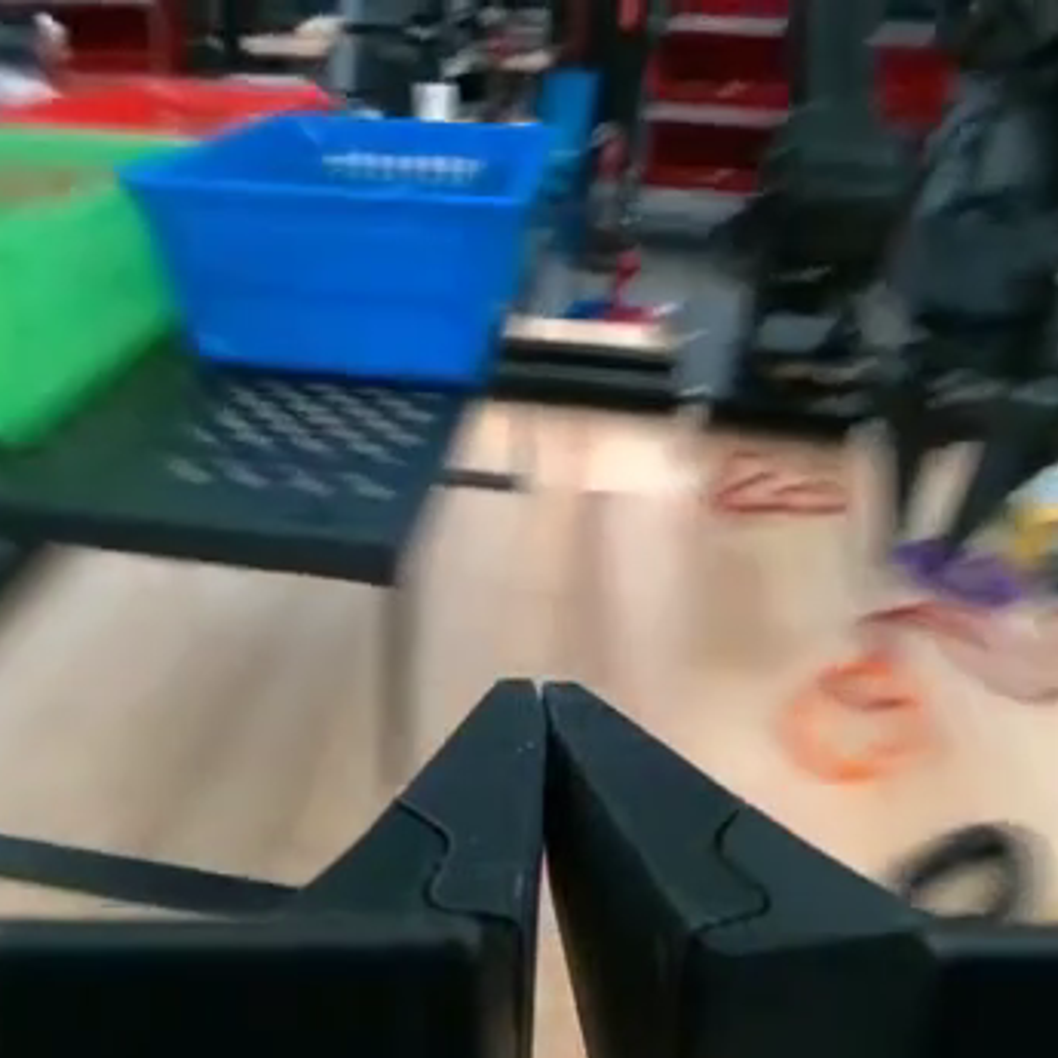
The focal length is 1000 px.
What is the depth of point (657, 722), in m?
0.381
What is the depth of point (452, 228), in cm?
26.4
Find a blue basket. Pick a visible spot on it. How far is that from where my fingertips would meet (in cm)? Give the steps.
Where the fingertips would meet: pixel (545, 734), depth ≈ 11.0 cm
Blue basket: pixel (338, 225), depth ≈ 26.7 cm
Forward = object depth − fingertip depth = 26.7 − 11.0 = 15.7 cm
Right of the fingertips ≈ -4.1 cm
Down from the fingertips ≈ -10.9 cm
Total distance = √(forward² + right² + down²) = √(15.7² + (-4.1)² + (-10.9)²) = 19.5 cm
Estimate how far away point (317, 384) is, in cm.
29.9
